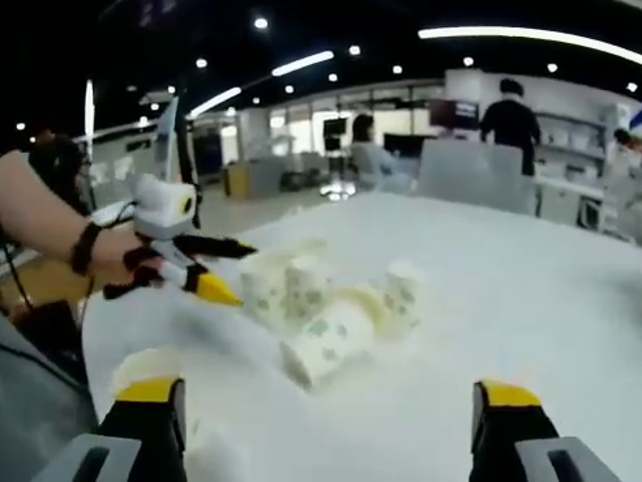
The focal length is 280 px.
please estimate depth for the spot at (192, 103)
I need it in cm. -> Around 507.9 cm
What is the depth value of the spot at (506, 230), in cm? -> Around 67.4 cm
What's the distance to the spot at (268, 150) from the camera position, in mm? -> Around 5560 mm
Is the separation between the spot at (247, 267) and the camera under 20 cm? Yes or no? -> No
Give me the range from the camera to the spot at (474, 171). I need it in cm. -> Around 96.2 cm
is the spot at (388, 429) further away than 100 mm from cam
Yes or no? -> Yes
